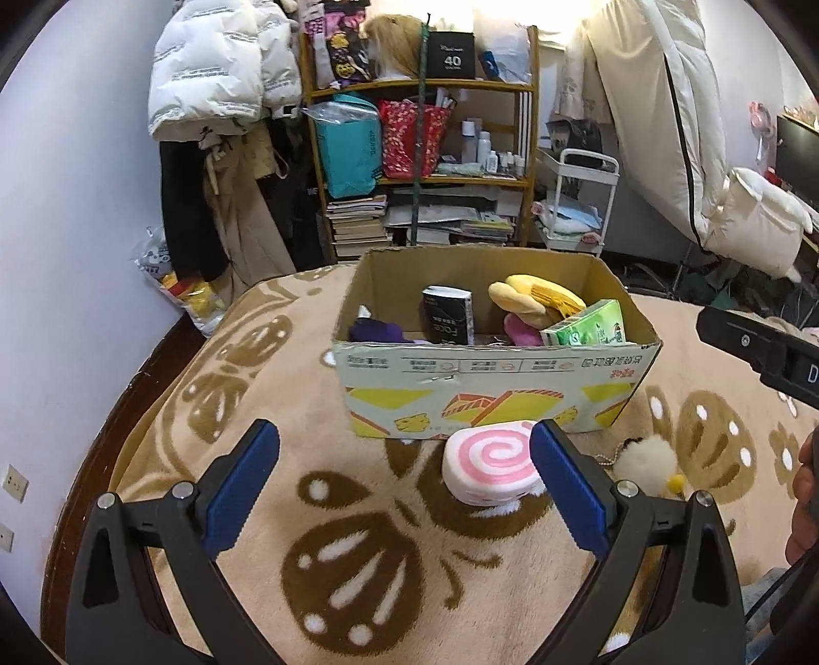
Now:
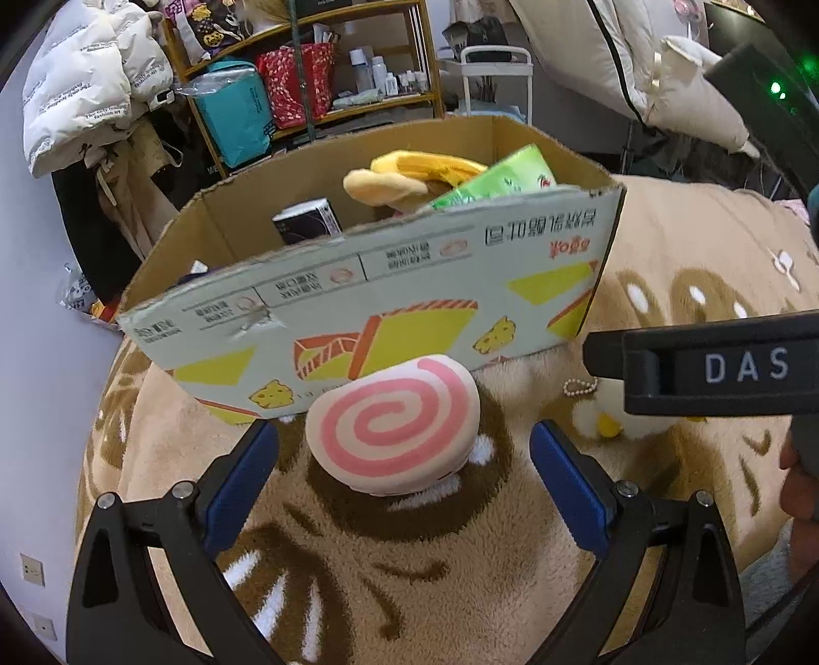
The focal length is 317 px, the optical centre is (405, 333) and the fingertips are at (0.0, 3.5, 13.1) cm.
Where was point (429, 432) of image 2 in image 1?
[522, 465]
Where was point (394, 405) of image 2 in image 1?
[506, 445]
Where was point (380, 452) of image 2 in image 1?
[495, 471]
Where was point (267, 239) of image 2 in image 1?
[406, 299]
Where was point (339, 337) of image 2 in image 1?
[483, 398]
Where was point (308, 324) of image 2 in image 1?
[472, 386]
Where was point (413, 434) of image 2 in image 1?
[515, 463]
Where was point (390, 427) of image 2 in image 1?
[502, 457]
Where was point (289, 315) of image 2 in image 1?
[465, 379]
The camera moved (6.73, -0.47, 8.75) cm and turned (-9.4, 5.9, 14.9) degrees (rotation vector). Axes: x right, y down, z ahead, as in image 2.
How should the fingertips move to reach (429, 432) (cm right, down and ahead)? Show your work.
Same point in image 1: (522, 465)
Lens distortion: too large to triangulate
Depth ≈ 12.4 cm
Right of the camera = (x - centre x) × depth / focal length = (429 - 405) × 12.4 / 317 = 0.9 cm
Down from the camera = (y - centre y) × depth / focal length = (432 - 333) × 12.4 / 317 = 3.9 cm
Offset = (right, down, depth) - fingertips = (0.9, 3.9, 12.4) - (0.0, 3.5, 13.1) = (0.9, 0.4, -0.7) cm
Would the fingertips close on that exact spot? yes
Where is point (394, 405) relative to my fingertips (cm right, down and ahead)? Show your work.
Same point in image 1: (506, 445)
Lens distortion: too large to triangulate
Depth ≈ 13.3 cm
Right of the camera = (x - centre x) × depth / focal length = (394 - 405) × 13.3 / 317 = -0.5 cm
Down from the camera = (y - centre y) × depth / focal length = (405 - 333) × 13.3 / 317 = 3.0 cm
Offset = (right, down, depth) - fingertips = (-0.5, 3.0, 13.3) - (0.0, 3.5, 13.1) = (-0.5, -0.5, 0.2) cm
Would the fingertips close on that exact spot? yes
